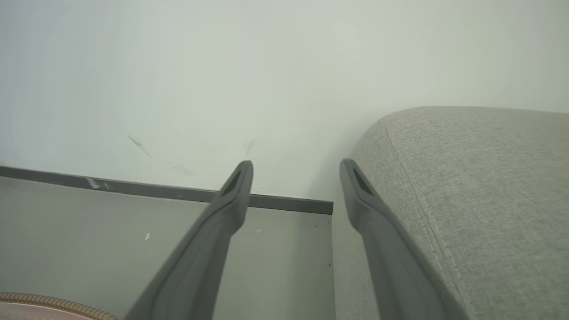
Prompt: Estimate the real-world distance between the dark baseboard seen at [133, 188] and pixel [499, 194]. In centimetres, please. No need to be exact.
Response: distance from the dark baseboard seen at [133, 188] to pixel [499, 194] is roughly 70 centimeters

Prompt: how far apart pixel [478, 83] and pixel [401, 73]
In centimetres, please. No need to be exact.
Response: As the crow flies, pixel [478, 83] to pixel [401, 73] is 11 centimeters.

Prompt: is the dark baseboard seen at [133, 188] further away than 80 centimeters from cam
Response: No.

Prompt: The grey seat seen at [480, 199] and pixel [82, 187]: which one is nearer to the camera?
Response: Comparing how far the grey seat seen at [480, 199] and pixel [82, 187] are from the camera, the nearer is the grey seat seen at [480, 199].

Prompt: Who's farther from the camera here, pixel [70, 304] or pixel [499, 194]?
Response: Between pixel [499, 194] and pixel [70, 304], the one that lies farther from the camera is pixel [70, 304].

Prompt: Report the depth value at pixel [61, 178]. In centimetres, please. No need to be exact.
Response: In camera coordinates, pixel [61, 178] has a depth of 60 centimeters.

